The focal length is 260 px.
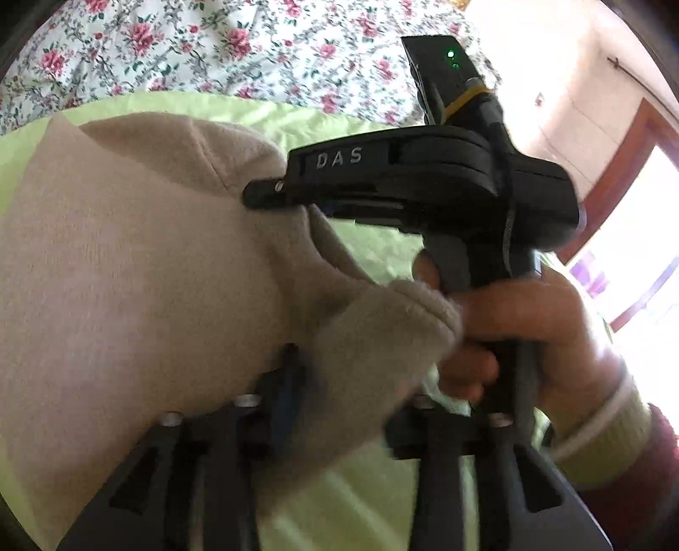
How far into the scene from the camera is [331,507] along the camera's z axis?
0.114 metres

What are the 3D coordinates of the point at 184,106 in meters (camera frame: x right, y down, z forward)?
(-0.203, -0.236, 0.245)

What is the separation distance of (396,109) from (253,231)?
1.632 feet

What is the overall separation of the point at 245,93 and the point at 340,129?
17.1cm

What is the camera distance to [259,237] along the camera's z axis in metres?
0.135

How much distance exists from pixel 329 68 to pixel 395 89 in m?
0.162

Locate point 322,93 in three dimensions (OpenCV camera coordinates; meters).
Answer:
(-0.025, -0.331, 0.369)

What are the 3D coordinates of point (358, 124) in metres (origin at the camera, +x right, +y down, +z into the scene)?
(0.041, -0.301, 0.430)

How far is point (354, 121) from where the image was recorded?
0.430 meters

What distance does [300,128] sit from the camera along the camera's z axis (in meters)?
0.333

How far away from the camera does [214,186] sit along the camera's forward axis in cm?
13.7

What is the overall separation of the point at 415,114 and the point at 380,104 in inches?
4.20

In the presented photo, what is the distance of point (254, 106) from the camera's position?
0.307m

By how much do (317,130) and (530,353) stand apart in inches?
15.39

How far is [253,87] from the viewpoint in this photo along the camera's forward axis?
309 mm

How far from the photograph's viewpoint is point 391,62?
0.362 meters

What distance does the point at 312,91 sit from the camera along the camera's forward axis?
1.172 feet
